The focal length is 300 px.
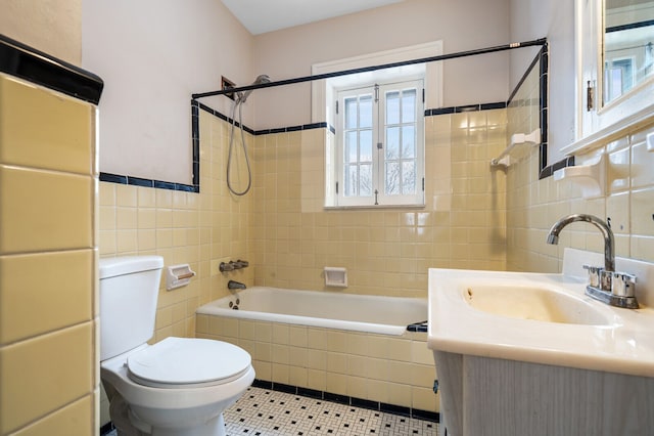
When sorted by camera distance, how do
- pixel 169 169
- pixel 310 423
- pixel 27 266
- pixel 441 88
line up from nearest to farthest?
pixel 27 266, pixel 310 423, pixel 169 169, pixel 441 88

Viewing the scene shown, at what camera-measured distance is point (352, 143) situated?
2.63 m

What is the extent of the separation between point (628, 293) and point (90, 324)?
1.07 metres

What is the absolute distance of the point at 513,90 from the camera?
1.99 m

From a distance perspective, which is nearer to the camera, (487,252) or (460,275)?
(460,275)

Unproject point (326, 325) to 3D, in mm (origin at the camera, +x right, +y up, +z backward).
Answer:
(-3, -617, -1725)

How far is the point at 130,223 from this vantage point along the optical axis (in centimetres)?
160

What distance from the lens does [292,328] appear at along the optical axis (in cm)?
178

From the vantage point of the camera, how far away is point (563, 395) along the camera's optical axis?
45 centimetres

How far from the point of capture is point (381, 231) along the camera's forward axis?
7.78 feet

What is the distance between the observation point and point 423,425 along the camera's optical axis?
1517 mm

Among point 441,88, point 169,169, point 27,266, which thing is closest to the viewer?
point 27,266

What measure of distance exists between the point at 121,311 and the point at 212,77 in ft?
5.74

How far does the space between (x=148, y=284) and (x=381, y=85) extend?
2223 mm

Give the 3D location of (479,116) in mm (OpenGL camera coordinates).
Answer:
(1102, 734, -2174)

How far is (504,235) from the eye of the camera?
2.14 m

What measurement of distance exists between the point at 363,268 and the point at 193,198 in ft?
4.47

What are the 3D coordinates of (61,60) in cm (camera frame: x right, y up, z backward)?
(-34, 20, -38)

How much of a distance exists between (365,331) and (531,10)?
1998 mm

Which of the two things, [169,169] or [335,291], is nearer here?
[169,169]

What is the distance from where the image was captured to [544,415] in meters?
0.46

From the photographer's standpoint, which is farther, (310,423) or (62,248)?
(310,423)
